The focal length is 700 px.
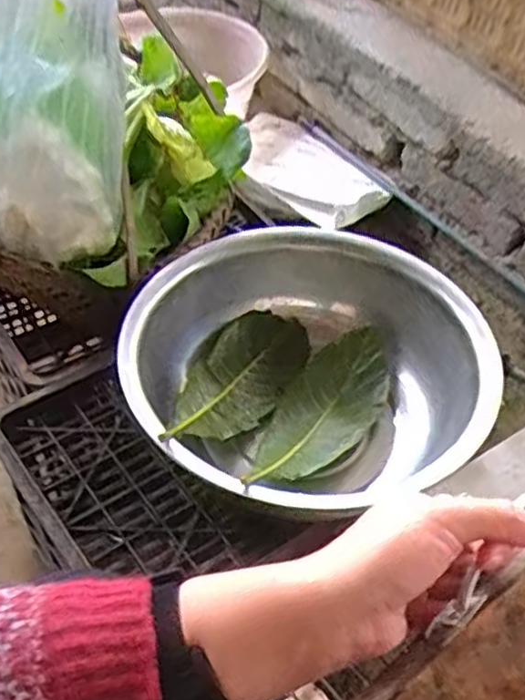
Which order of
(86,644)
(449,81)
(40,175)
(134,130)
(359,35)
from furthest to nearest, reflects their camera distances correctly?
(359,35), (449,81), (134,130), (40,175), (86,644)

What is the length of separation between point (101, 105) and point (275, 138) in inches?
19.34

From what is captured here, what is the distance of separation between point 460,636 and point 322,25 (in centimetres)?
100.7

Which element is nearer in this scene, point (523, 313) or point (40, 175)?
point (40, 175)

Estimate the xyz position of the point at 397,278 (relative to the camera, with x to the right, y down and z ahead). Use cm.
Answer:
(15.1, -7.3, 83.0)

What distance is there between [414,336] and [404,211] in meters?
0.379

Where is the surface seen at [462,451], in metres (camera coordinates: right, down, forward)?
(0.185, 0.098, 0.653)

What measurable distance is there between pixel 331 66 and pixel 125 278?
54.1cm

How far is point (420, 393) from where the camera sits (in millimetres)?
782

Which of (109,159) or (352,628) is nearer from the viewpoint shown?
(352,628)

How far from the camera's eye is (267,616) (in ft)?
0.967

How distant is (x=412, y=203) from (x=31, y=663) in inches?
37.80

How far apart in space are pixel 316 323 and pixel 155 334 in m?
0.206

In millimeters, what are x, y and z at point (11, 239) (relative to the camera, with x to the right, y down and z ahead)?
(-268, -112, 763)

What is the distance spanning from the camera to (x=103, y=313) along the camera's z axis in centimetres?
85.2

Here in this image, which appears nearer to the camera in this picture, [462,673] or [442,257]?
[462,673]

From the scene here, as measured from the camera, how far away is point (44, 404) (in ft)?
2.519

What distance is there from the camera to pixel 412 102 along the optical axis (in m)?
1.031

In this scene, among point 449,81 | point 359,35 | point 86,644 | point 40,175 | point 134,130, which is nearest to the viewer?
point 86,644

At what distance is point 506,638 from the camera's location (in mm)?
335

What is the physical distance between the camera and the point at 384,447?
77.8cm

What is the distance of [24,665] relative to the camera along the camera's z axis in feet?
0.932

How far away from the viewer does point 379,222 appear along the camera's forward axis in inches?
44.52
